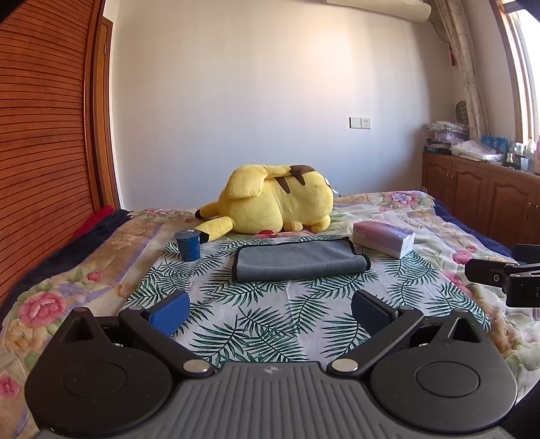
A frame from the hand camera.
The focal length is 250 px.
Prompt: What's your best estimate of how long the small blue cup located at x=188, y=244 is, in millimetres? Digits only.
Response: 78

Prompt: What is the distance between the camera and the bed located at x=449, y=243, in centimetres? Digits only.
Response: 65.9

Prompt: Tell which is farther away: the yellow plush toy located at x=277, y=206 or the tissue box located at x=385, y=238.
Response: yellow plush toy

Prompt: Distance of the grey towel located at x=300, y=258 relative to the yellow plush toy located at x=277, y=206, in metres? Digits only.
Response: 0.271

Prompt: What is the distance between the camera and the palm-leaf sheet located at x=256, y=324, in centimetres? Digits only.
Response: 37.9

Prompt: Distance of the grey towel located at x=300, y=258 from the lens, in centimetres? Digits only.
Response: 56.9

